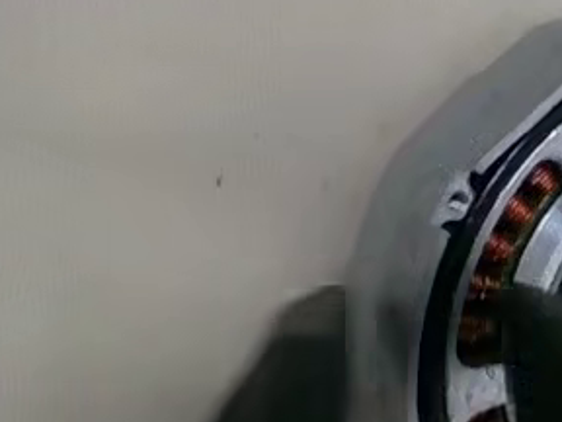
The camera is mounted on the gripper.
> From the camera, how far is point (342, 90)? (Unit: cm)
11.4 centimetres
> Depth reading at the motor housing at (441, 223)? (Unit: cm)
9.5 centimetres
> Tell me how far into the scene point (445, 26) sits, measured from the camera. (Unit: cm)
11.7 centimetres
